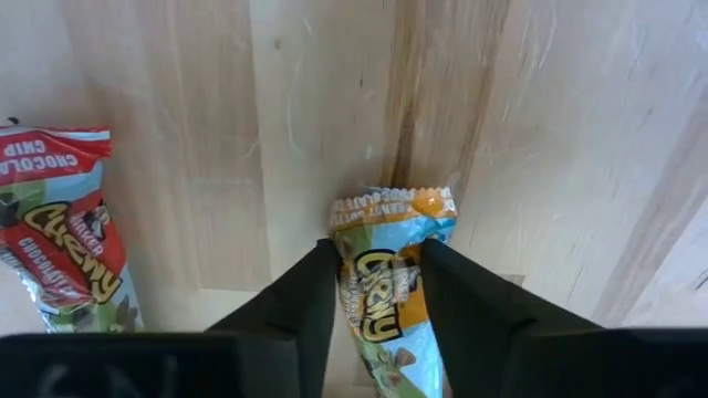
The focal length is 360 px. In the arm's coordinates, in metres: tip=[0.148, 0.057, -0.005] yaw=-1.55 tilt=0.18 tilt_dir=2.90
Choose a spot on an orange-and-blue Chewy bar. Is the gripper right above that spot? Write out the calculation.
Orange-and-blue Chewy bar: at (388, 285)
Going straight down, the gripper lands at: (387, 259)
Gap right in the picture ≈ 0.000 m
Gap up in the picture ≈ 0.000 m
Picture right, in the arm's axes = (cos(yaw), sin(yaw)) = (cos(-1.55), sin(-1.55)) = (0.021, -1.000)
Picture up, in the arm's axes = (-sin(yaw), cos(yaw)) = (1.000, 0.021)
Move = gap right · picture right + gap up · picture up = 0.000 · (0.021, -1.000) + 0.000 · (1.000, 0.021) = (0.000, 0.000) m
Target = tip + move = (0.148, 0.057) + (0.000, 0.000) = (0.148, 0.057) m
Distance to move = √(0.000² + 0.000²) = 0.000 m
Lined up (within 0.02 m)? 0.000 < 0.02, so yes
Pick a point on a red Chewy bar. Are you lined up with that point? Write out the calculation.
Red Chewy bar: at (68, 226)
Going straight down, the gripper lands at: (387, 259)
Gap right in the picture ≈ -0.084 m
Gap up in the picture ≈ 0.018 m
Picture right, in the arm's axes = (cos(yaw), sin(yaw)) = (cos(-1.55), sin(-1.55)) = (0.021, -1.000)
Picture up, in the arm's axes = (-sin(yaw), cos(yaw)) = (1.000, 0.021)
Move = gap right · picture right + gap up · picture up = -0.084 · (0.021, -1.000) + 0.018 · (1.000, 0.021) = (0.016, 0.084) m
Target = tip + move = (0.148, 0.057) + (0.016, 0.084) = (0.164, 0.141) m
Distance to move = √(0.016² + 0.084²) = 0.086 m
Lined up (within 0.02 m)? 0.086 ≥ 0.02, so no
